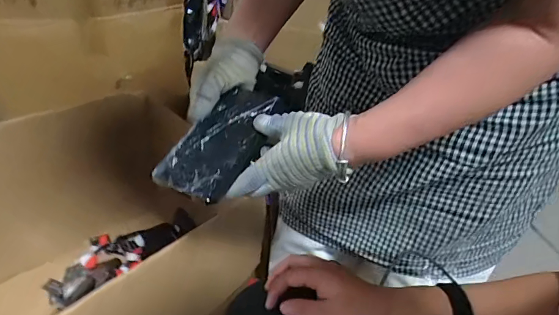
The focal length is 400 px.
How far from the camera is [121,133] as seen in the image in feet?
3.087

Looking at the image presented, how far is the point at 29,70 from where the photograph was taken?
1.117 m

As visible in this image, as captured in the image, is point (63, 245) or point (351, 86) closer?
point (351, 86)

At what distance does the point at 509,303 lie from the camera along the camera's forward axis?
1.368 feet

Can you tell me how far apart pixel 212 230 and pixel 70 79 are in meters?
0.773

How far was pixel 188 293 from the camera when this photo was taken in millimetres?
699

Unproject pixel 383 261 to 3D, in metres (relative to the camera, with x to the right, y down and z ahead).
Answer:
(0.170, 0.170, 0.656)

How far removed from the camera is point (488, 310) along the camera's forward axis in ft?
1.370

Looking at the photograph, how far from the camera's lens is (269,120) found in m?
0.452

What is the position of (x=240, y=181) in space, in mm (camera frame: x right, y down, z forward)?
(-42, 25, 433)

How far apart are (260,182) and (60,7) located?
925 mm

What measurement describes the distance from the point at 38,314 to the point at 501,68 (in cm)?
113.2

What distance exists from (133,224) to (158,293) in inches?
20.19

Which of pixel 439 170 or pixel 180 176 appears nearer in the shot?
pixel 180 176

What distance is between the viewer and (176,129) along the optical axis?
0.979m

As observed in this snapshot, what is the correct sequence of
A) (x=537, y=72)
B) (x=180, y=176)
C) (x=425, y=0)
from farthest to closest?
(x=180, y=176), (x=425, y=0), (x=537, y=72)

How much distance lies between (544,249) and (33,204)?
1384 millimetres

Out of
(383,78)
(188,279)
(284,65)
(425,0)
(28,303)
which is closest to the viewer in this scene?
(425,0)

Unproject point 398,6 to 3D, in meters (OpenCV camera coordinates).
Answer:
(0.119, -0.151, 0.405)

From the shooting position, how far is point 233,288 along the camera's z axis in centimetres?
78.4

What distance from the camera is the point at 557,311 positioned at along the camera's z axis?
401 millimetres

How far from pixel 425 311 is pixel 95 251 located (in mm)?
880

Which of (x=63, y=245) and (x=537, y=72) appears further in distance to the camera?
(x=63, y=245)
